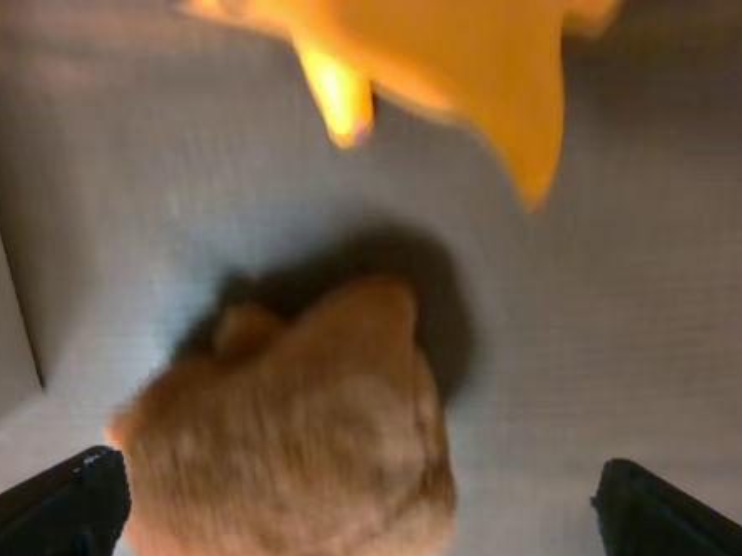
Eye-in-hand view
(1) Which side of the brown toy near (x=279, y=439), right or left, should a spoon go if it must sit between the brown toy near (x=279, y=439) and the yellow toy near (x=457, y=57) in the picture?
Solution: right
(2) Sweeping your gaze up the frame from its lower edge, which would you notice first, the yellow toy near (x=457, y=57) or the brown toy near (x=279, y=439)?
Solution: the brown toy
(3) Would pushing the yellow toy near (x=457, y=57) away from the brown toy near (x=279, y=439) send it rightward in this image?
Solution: yes
